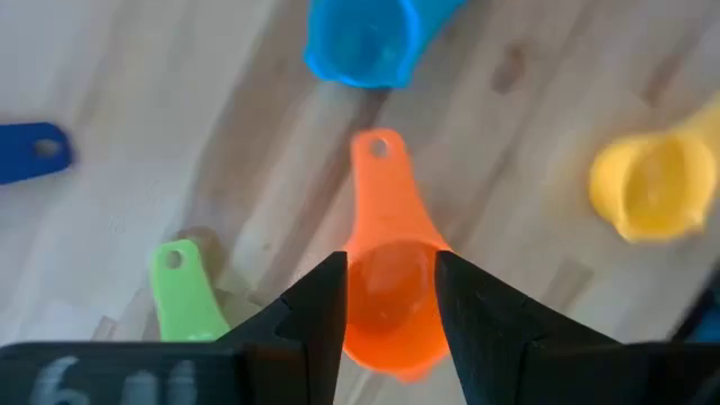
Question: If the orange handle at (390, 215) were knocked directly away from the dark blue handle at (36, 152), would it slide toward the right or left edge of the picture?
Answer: right

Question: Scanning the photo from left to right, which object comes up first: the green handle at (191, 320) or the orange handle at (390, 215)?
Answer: the green handle

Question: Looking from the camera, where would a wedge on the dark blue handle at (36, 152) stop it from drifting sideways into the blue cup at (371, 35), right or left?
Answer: right

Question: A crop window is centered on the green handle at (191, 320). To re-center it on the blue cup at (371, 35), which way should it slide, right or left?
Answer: right

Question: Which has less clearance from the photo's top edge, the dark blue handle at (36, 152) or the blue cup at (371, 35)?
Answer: the blue cup

